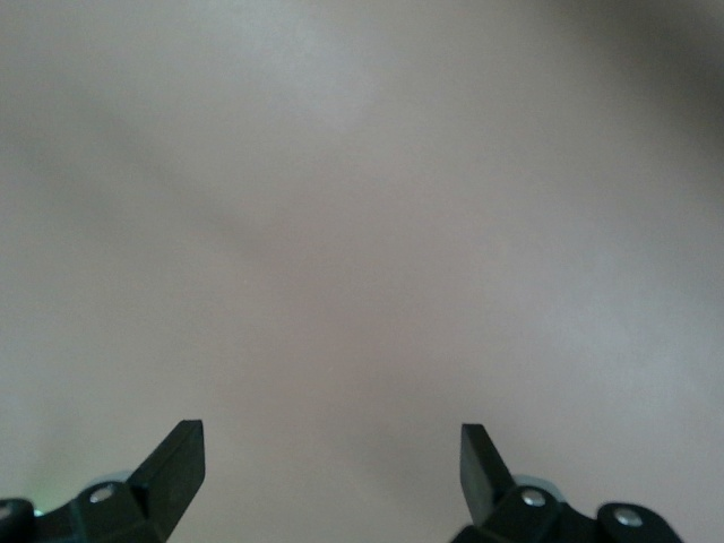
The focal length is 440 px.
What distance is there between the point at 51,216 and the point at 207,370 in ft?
0.793

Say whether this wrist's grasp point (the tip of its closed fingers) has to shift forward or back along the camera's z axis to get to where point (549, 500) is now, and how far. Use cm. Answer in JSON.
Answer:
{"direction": "back", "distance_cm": 6.1}

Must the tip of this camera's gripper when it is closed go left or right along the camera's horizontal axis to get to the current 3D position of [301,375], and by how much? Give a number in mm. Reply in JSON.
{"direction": "left", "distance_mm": 60}

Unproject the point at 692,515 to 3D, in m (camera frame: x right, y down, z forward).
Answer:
(0.366, 0.270, 0.485)

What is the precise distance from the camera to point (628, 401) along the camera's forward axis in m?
0.470

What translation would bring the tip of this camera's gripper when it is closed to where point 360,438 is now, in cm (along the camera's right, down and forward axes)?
(0.6, 12.8, 33.2)

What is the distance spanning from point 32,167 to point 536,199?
540 mm

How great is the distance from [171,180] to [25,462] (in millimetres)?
395

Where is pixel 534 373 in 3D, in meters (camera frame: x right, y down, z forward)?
(0.184, 0.109, 0.472)

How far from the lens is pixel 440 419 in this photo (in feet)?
1.596

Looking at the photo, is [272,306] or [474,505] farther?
[272,306]

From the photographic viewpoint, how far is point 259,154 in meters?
0.455

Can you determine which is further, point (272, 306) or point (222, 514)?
point (222, 514)

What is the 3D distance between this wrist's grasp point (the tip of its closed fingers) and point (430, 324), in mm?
318

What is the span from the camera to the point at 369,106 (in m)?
0.441

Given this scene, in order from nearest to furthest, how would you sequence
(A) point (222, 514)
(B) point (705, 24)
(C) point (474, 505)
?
(C) point (474, 505)
(B) point (705, 24)
(A) point (222, 514)

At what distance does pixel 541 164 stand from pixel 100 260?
0.484 m

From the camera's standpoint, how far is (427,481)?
1.636 ft

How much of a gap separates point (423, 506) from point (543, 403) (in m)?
0.182

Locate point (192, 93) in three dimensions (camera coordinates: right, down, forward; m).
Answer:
(-0.178, -0.186, 0.450)

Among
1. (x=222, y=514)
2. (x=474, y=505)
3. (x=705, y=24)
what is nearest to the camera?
(x=474, y=505)

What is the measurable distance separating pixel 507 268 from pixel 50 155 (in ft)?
1.655

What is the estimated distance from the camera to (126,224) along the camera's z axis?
47.5 cm

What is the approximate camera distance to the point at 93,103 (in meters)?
0.458

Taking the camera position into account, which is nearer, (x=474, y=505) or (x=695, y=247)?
(x=474, y=505)

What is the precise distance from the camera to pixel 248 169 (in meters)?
0.458

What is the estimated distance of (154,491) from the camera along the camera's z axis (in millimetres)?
115
